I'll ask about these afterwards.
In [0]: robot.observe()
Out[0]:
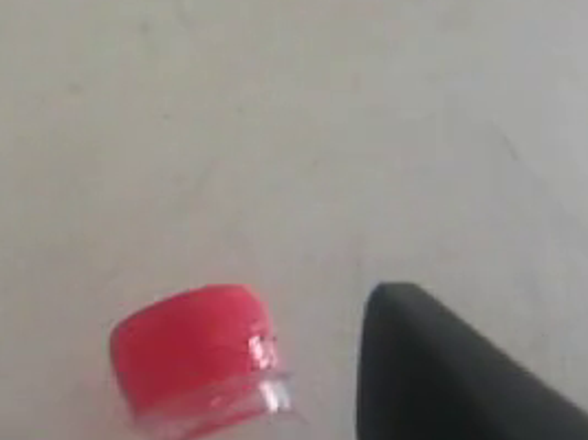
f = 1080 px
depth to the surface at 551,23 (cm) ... 35
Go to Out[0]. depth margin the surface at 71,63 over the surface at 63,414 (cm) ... 4
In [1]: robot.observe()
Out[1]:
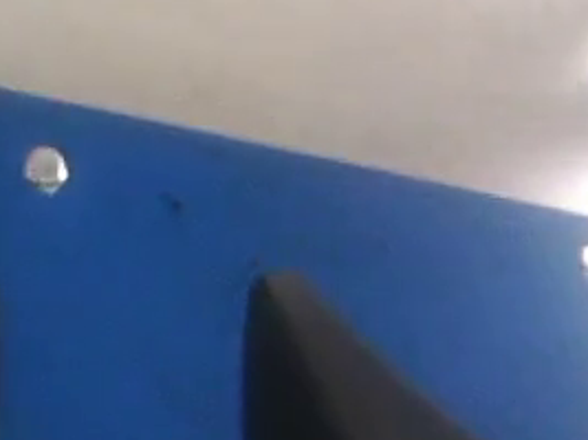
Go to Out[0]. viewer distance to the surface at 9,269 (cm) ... 24
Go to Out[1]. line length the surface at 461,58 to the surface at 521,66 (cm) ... 3
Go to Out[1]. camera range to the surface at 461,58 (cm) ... 31
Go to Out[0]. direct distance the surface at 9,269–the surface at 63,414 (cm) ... 3
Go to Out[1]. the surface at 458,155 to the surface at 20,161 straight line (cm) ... 15
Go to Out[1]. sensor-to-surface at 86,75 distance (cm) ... 22
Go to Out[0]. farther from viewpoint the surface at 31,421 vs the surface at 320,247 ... surface at 320,247
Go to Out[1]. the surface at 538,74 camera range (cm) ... 33
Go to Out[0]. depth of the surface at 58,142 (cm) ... 26
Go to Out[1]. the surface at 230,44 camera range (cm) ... 25
